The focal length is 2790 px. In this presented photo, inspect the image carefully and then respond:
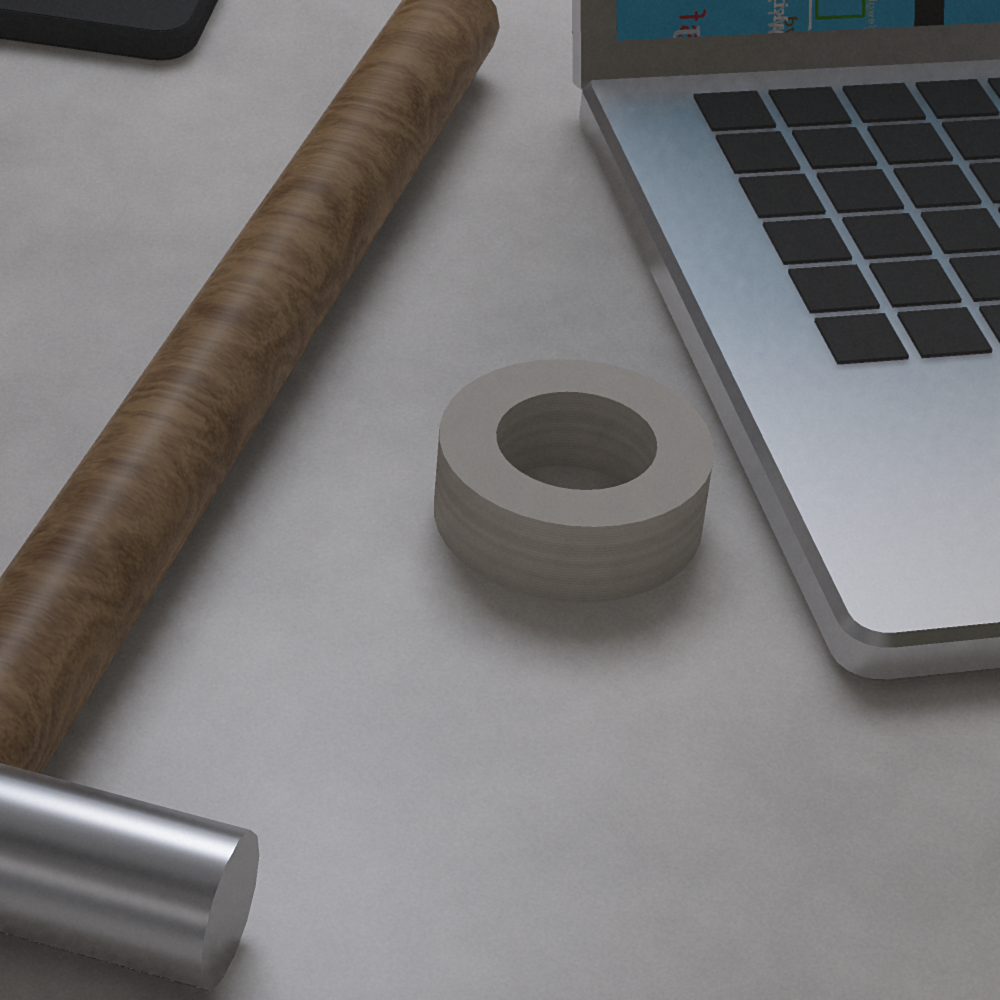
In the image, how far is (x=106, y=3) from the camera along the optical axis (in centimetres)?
69.7

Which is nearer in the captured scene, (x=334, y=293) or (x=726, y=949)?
(x=726, y=949)

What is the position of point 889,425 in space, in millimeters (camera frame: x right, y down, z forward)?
(80, -15, 575)

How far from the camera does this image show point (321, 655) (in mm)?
525

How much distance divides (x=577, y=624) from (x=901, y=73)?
218 millimetres

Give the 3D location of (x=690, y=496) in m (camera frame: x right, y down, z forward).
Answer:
(0.037, -0.001, 0.540)

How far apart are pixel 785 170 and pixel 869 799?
7.71 inches

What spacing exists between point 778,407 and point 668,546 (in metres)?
0.051

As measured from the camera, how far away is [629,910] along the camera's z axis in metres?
0.479

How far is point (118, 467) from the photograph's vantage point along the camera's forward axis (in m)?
0.524

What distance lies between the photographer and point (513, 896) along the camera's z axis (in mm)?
480

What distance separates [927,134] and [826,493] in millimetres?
145

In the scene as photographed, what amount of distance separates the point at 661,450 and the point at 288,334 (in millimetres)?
82

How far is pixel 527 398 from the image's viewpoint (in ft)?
1.841

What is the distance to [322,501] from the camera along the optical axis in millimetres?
561

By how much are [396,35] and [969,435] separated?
0.582 ft

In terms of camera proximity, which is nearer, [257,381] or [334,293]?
[257,381]

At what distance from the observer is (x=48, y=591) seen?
49.4 cm

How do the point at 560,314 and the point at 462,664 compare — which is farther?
the point at 560,314

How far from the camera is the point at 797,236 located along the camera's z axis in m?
0.627

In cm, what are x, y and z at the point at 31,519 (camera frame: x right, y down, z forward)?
(-9.2, 0.4, 55.0)

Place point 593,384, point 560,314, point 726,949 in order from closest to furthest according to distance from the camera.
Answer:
1. point 726,949
2. point 593,384
3. point 560,314

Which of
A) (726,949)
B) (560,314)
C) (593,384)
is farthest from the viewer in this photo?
(560,314)
